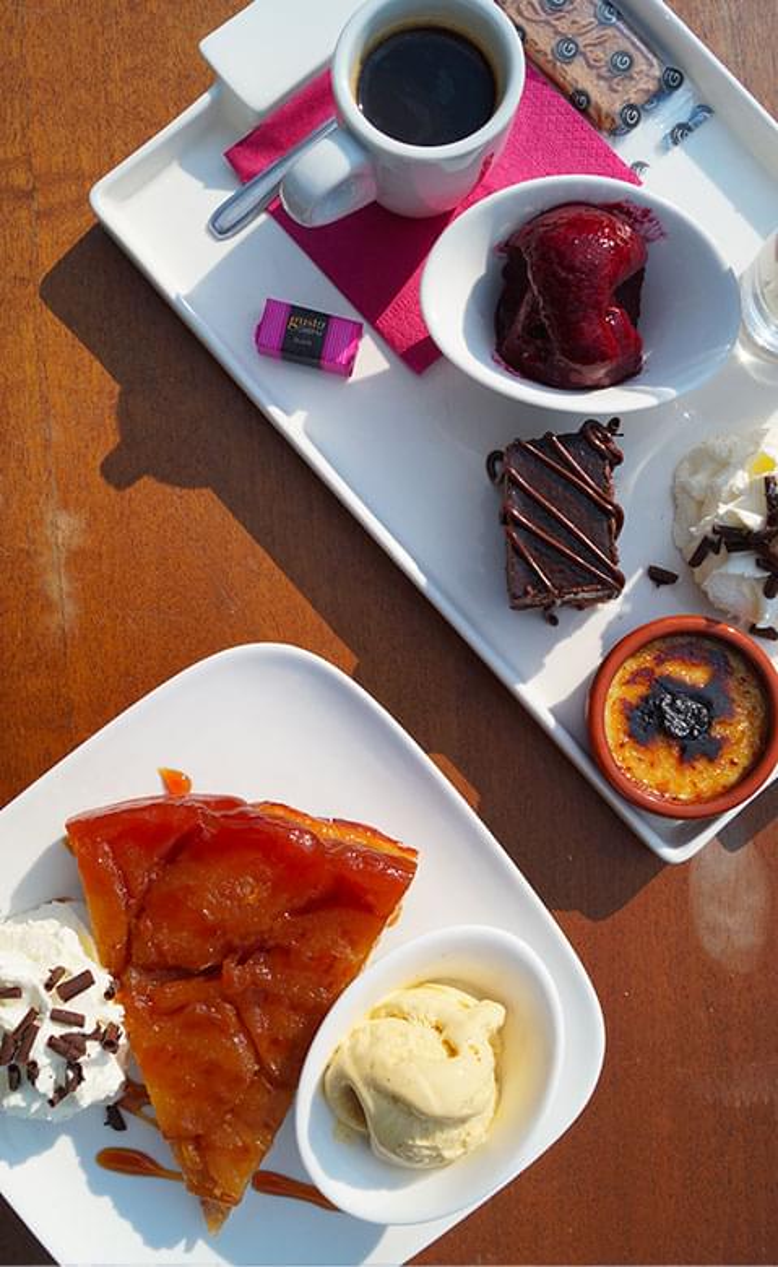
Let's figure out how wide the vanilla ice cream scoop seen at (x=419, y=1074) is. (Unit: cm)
5 cm
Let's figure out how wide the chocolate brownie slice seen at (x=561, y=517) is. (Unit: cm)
4 cm
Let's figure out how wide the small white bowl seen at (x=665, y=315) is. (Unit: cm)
10 cm
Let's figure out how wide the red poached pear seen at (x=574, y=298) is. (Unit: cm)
4 cm
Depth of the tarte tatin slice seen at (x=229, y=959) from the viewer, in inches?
21 in
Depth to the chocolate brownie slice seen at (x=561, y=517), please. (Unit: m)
0.55 m
